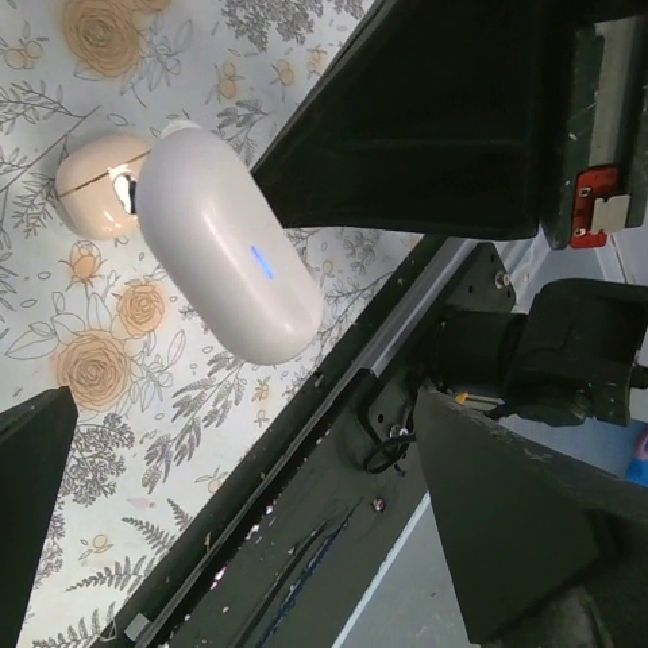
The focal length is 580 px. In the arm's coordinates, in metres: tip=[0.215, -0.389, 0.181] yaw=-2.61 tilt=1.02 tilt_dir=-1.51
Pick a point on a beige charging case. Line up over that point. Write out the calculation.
Beige charging case: at (97, 172)
Going straight down, the gripper lands at: (40, 364)
Offset right in the picture ~ 0.018 m
Offset up in the picture ~ 0.092 m
Picture right, in the arm's axes = (cos(yaw), sin(yaw)) = (cos(-2.61), sin(-2.61)) = (-0.862, -0.507)
Picture up, in the arm's axes = (-sin(yaw), cos(yaw)) = (0.507, -0.862)
Move = offset right * picture right + offset up * picture up = 0.018 * (-0.862, -0.507) + 0.092 * (0.507, -0.862) = (0.031, -0.088) m
Target = tip + move = (0.215, -0.389) + (0.031, -0.088) = (0.246, -0.477) m
Distance to move = sqrt(0.031**2 + (-0.088)**2) = 0.093 m
Lined up before moving (within 0.02 m)? 0.093 >= 0.02, so no
